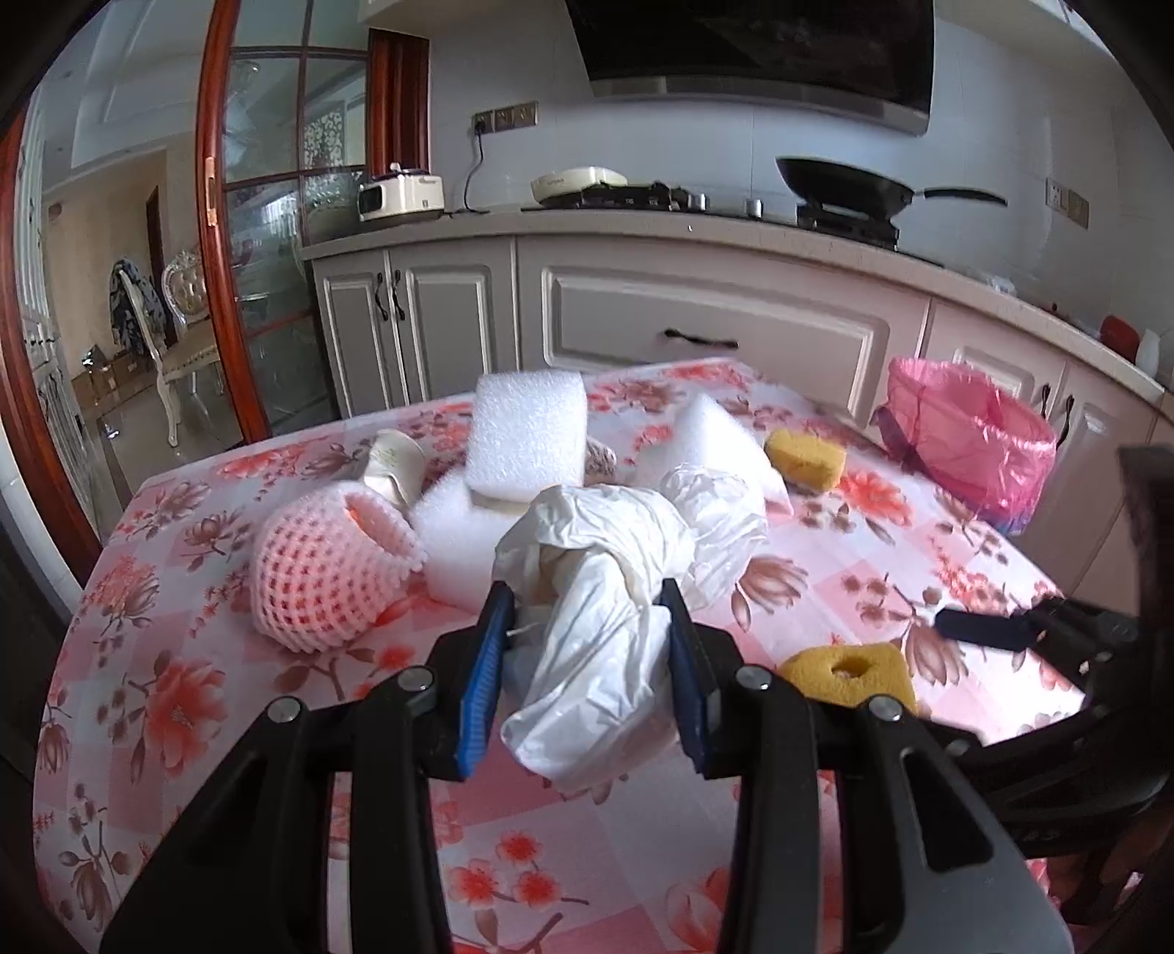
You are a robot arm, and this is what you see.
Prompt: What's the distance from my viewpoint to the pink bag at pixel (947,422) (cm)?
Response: 32.9

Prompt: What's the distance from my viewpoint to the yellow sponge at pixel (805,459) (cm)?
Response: 32.0

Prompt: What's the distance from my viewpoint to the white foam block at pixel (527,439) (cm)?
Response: 24.1

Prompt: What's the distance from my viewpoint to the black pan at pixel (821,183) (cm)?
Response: 62.4

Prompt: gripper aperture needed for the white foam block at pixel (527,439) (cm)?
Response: 6.6

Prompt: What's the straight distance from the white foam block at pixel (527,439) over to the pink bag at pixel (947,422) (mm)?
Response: 391

